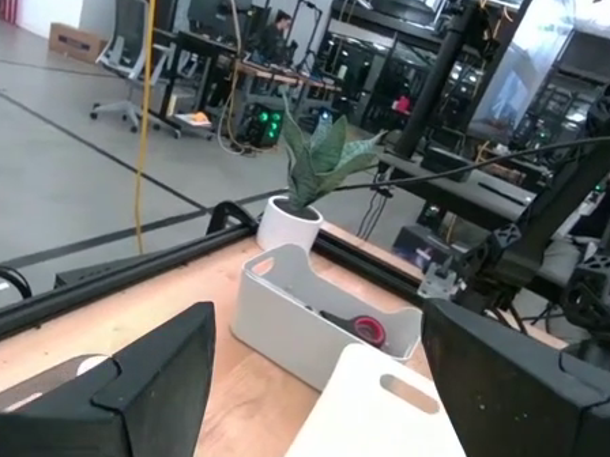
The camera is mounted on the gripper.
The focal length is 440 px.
quick check: the spot at pixel <380, 174> or the spot at pixel <484, 98> closer to cam?
The spot at pixel <484, 98> is the nearer one.

i need the depth for the spot at pixel <590, 185>
(in cm)
59.1 centimeters or so.

Range to the spot at pixel <335, 365>? (in cm)
Its depth is about 44.1 centimeters.

Where along the depth axis is the spot at pixel <482, 414>, counting from the camera? (in cm)
Estimated at 8.3 centimeters.

What's the range from the camera to the spot at pixel <157, 229>? (in cm)
252.6 centimeters or so.

the camera and the spot at pixel <456, 320> less than 5 centimeters apart? True or false?
False.

